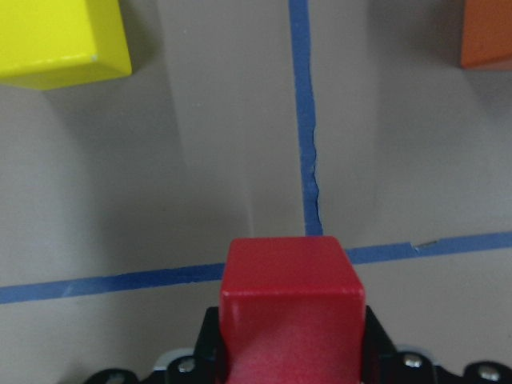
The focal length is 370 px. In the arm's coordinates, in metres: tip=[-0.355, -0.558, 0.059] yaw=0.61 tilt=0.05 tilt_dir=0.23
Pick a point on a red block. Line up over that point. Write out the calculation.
Red block: at (292, 308)
Where the gripper would land: (286, 326)
Error right in the picture ≈ -0.002 m
Error up in the picture ≈ 0.022 m
Picture right, in the arm's axes = (cos(yaw), sin(yaw)) = (cos(0.61), sin(0.61)) = (0.820, 0.573)
Picture up, in the arm's axes = (-sin(yaw), cos(yaw)) = (-0.573, 0.820)
Move = error right × picture right + error up × picture up = -0.002 × (0.820, 0.573) + 0.022 × (-0.573, 0.820) = (-0.014, 0.017) m
Goal = tip + move = (-0.355, -0.558) + (-0.014, 0.017) = (-0.369, -0.541) m
Distance to move = √((-0.014)² + 0.017²) = 0.022 m
Lined up to begin with (within 0.02 m)? 0.022 ≥ 0.02, so no
